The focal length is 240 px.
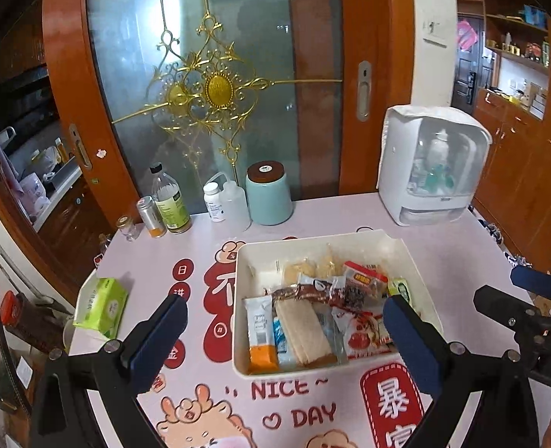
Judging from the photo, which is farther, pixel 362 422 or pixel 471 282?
pixel 471 282

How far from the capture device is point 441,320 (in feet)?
1.16

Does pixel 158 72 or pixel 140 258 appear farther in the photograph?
pixel 140 258

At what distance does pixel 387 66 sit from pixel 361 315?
0.56 m

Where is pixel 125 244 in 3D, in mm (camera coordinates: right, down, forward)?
(-442, 58, 596)

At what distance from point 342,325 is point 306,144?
462mm

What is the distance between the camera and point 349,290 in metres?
0.38

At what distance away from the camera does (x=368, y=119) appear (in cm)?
54.0

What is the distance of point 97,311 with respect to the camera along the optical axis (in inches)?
14.02

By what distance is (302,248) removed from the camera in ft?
1.47

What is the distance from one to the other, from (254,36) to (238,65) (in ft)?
0.26

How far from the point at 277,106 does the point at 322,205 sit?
0.29 metres

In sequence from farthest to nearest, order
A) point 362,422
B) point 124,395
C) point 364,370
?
1. point 364,370
2. point 362,422
3. point 124,395

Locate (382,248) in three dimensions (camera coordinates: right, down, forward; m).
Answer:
(0.224, 0.051, 0.458)

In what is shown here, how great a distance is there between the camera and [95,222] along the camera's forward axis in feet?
4.28

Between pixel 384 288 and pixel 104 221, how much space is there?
5.857ft

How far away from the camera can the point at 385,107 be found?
50.8 centimetres

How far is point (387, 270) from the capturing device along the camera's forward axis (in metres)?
0.41

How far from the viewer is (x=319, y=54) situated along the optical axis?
17.48 inches

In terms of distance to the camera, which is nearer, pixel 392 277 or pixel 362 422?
pixel 362 422

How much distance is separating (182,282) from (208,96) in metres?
0.43

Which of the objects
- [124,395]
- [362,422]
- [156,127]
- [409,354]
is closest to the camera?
[124,395]

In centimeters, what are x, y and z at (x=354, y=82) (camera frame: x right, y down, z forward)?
(18.9, -34.4, 47.6)
